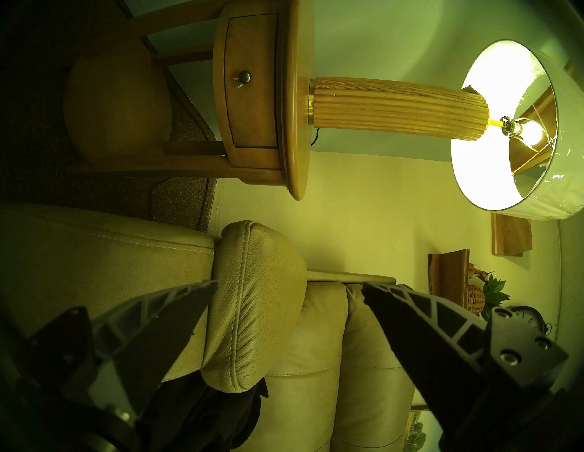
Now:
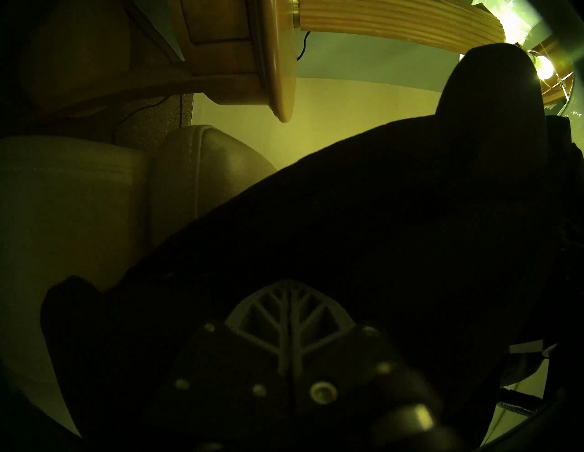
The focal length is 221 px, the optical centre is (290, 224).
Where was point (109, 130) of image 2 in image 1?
[146, 189]
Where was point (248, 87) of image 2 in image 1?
[273, 178]
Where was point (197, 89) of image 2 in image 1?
[233, 175]
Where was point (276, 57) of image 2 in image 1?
[295, 162]
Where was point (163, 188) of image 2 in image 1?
[224, 260]
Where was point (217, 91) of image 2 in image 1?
[249, 178]
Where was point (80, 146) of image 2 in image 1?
[178, 232]
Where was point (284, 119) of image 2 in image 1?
[298, 198]
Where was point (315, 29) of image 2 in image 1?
[324, 127]
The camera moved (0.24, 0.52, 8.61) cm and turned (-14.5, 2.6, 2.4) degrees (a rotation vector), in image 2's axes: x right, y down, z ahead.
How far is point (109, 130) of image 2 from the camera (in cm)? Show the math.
Match in image 1: (146, 189)
Lens distortion: too large to triangulate
Estimated depth ≈ 64.7 cm
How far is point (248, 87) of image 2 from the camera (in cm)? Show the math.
Match in image 1: (273, 178)
Lens distortion: too large to triangulate
Estimated depth ≈ 30.0 cm
